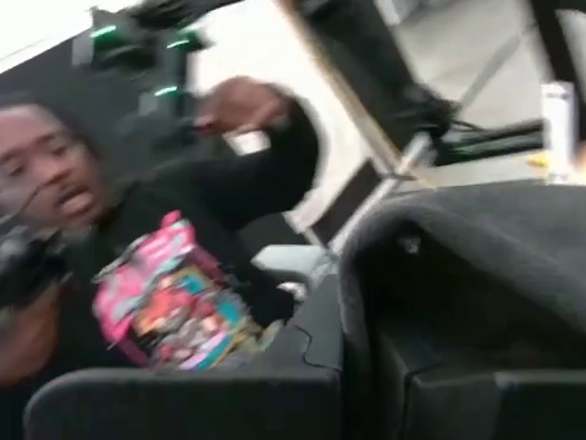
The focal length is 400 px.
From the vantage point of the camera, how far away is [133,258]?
0.69 meters

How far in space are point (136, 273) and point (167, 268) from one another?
0.171ft

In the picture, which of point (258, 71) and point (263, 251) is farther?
point (258, 71)

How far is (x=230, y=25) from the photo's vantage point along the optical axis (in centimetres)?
233.0

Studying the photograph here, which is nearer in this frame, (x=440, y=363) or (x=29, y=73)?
(x=440, y=363)

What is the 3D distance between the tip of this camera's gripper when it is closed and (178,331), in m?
0.62

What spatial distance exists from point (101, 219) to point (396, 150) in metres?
2.60

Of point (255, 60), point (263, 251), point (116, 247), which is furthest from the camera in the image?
point (255, 60)

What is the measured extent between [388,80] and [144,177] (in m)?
0.50

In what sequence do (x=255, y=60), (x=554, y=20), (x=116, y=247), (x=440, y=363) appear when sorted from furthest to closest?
(x=255, y=60) > (x=116, y=247) > (x=554, y=20) > (x=440, y=363)

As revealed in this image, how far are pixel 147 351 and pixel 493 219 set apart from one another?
67.4cm

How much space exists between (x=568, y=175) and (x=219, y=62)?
6.913ft

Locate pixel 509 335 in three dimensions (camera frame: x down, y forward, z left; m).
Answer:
(0.027, 0.088, -0.050)

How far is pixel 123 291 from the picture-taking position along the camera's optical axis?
663 mm

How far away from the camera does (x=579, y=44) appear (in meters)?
0.53

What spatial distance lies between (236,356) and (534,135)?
2.082 ft

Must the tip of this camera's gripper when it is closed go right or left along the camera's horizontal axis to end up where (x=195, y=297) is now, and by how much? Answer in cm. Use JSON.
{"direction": "left", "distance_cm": 18.5}

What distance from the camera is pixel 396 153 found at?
2.98 meters

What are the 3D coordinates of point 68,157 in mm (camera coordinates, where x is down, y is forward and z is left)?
(-107, 677, 380)

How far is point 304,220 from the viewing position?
252.9cm

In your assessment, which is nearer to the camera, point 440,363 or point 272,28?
point 440,363

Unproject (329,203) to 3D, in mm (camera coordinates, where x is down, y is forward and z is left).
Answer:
(-111, 2642, -245)

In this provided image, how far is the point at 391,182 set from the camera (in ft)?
9.66

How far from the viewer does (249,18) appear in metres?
2.40

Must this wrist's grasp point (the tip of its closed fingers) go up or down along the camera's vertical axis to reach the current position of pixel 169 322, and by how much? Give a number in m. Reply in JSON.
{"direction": "down", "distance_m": 0.154}

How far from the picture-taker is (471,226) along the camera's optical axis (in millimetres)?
79

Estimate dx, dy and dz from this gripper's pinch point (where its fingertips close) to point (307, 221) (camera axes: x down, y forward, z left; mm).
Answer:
(-7, 2432, -79)
